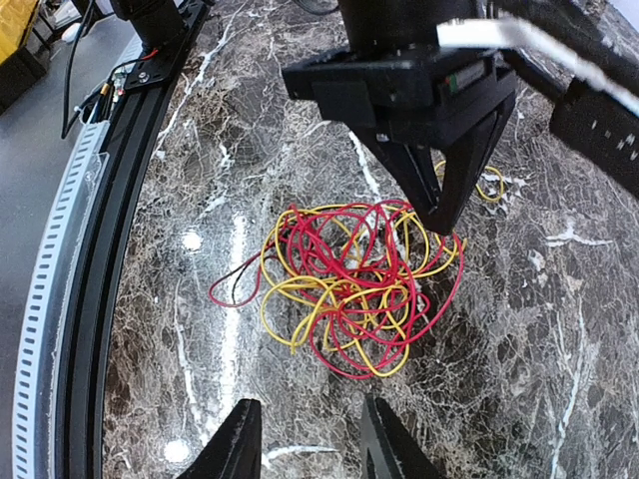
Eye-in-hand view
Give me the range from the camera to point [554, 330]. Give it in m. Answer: 0.191
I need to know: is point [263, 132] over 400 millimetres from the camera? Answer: no
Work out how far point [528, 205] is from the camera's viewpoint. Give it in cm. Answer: 23.0
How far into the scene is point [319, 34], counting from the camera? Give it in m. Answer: 0.346
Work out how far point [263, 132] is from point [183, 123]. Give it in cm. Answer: 9.2
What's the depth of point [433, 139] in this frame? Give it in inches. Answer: 3.9
